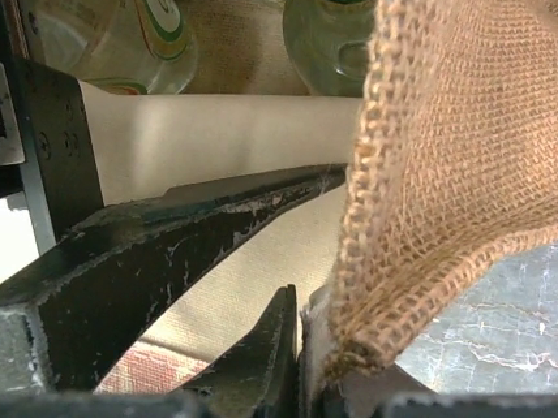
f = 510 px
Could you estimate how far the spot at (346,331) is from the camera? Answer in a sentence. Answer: The spot at (346,331) sits 96 mm from the camera.
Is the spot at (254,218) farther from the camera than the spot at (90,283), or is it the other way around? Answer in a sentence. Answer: Of the spot at (254,218) and the spot at (90,283), the one sitting further away is the spot at (254,218).
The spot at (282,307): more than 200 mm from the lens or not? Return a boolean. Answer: false
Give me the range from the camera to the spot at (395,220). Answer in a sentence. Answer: From the lens, the spot at (395,220) is about 107 mm away.
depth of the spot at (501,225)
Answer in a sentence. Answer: The distance between the lens and the spot at (501,225) is 126 mm.
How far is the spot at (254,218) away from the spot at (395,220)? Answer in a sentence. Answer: The spot at (395,220) lies at a distance from the spot at (254,218) of about 39 mm.
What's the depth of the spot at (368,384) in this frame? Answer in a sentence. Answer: Measured from the camera, the spot at (368,384) is 78 mm away.
